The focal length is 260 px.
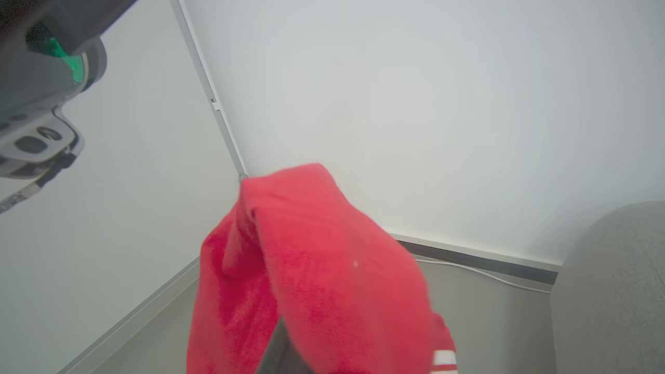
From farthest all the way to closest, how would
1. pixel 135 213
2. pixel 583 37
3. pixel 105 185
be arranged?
pixel 135 213, pixel 105 185, pixel 583 37

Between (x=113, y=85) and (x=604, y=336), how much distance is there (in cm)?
101.4

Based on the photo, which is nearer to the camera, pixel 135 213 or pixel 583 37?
pixel 583 37

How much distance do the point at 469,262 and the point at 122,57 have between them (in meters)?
1.057

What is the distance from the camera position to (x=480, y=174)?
58.6 centimetres

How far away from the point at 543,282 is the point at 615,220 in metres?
0.362

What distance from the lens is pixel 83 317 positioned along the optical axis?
61.8 centimetres

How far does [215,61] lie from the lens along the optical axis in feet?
2.536

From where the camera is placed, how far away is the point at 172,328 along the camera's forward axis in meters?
0.731

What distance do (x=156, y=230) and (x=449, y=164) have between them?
2.729 ft

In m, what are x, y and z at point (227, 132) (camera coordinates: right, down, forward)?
(-0.370, -0.264, 0.902)

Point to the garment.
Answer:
(311, 270)

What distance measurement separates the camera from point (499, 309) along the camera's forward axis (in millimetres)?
611

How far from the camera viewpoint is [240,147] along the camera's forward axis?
0.945 meters

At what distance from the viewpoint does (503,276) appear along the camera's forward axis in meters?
0.684

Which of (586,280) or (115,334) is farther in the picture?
(115,334)

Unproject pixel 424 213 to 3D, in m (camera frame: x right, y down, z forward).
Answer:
(0.261, 0.019, 0.721)

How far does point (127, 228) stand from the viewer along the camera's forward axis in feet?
2.226
